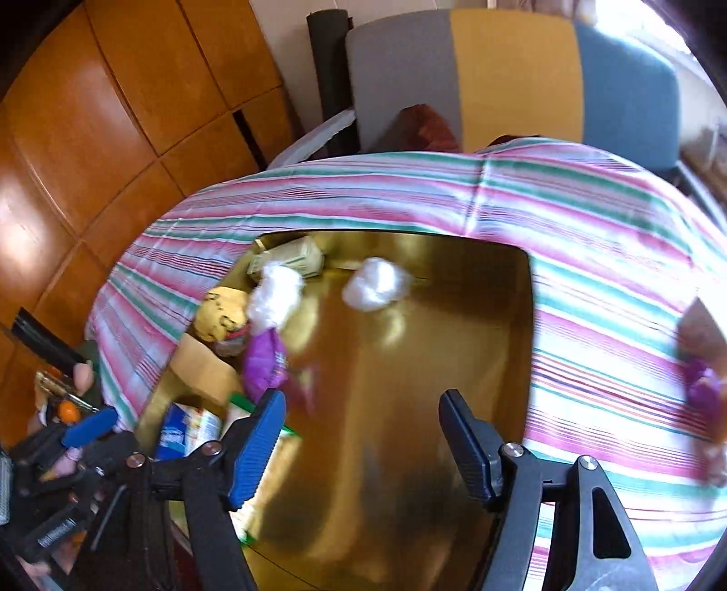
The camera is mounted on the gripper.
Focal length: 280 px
Work out how far the bare gold tray at 409,387 is from the camera's viewpoint. Report lengths in m.
Answer:
0.200 m
Is the point at 467,240 less than 0.12 m away from where the picture was taken? (Y/N)
Answer:
N
So how far away from us is the point at 463,151 in this picture (m)?
Answer:
0.722 m
Now find how far the bare gold tray at 409,387 is from the point at 293,208. Report lengths in m.
Answer:
0.328 m
Farther one, the point at 169,134 or the point at 398,259?
Answer:
the point at 169,134
How far is the point at 540,286 away from the point at 467,240 (m)?
Answer:
0.090 m
What distance separates the point at 293,208 from the camera (m)?
Answer:
0.399 m
Say how far the point at 169,134 is from the point at 374,231. Report lengths in m.
Answer:
0.992 m
